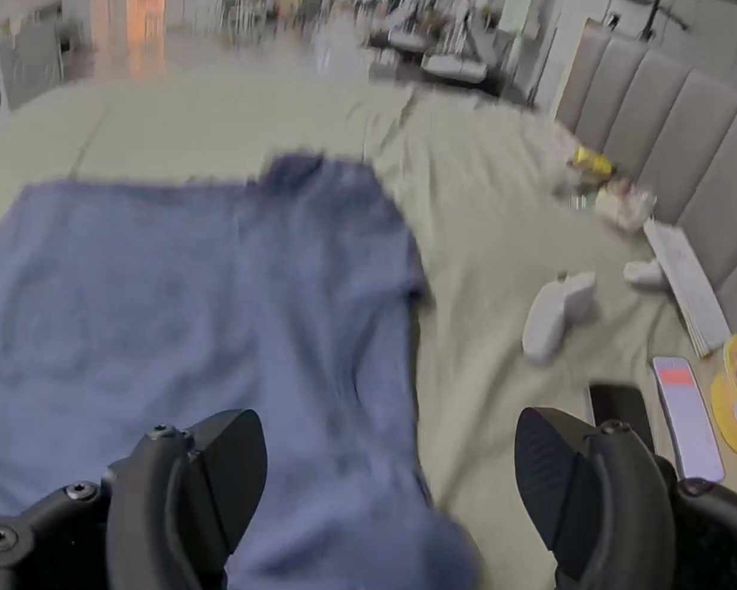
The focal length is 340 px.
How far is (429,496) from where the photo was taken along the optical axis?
0.210 metres

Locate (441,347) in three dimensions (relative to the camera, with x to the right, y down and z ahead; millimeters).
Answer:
(65, 48, 298)

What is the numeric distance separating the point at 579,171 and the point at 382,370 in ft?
2.053

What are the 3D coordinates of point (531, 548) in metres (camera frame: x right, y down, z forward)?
(0.114, 0.190, 0.185)

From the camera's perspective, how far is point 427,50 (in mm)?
3044

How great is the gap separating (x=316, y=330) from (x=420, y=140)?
45.7 centimetres

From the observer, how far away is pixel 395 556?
0.166 meters

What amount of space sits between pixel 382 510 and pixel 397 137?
1.921 feet

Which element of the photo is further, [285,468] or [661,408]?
[661,408]

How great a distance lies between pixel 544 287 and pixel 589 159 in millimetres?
479

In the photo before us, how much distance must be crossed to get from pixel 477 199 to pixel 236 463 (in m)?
0.469

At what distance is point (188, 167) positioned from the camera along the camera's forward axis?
445 millimetres

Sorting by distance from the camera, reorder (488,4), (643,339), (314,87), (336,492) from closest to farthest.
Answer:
1. (336,492)
2. (643,339)
3. (314,87)
4. (488,4)

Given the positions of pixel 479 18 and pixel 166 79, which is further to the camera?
pixel 479 18

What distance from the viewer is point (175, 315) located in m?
0.286

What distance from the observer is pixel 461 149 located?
579 mm

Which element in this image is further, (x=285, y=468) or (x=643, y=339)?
(x=643, y=339)

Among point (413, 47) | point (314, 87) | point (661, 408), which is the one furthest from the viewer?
point (413, 47)

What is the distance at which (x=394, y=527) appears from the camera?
179mm

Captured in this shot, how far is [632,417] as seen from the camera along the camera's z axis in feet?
0.817

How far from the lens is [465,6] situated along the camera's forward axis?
1859 millimetres

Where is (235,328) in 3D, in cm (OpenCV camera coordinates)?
(-11.8, 3.1, 28.7)

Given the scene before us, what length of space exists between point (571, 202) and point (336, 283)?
44.5 centimetres
